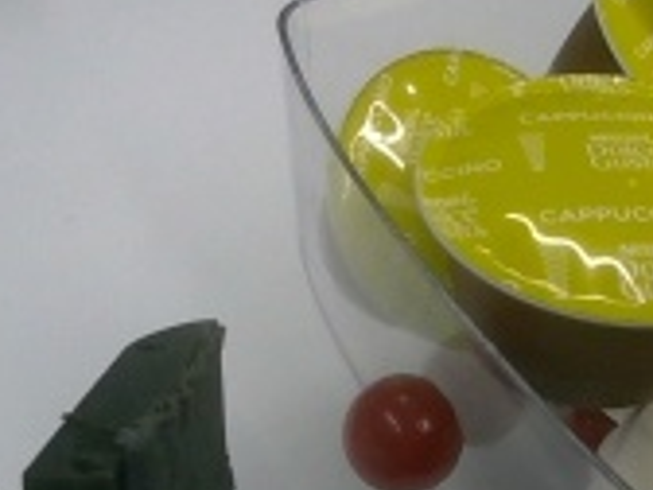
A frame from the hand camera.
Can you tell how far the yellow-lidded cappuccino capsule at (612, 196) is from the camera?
Approximately 4.2 inches
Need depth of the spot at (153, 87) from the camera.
Approximately 13.2 inches
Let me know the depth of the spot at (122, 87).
Approximately 13.1 inches
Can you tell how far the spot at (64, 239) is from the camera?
Approximately 10.9 inches
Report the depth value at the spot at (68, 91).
Approximately 12.8 inches
